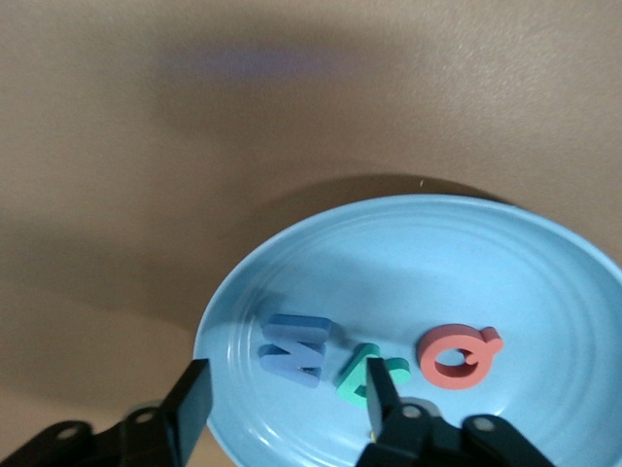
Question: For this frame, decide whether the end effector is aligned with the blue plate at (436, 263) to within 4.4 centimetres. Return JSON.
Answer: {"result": false}

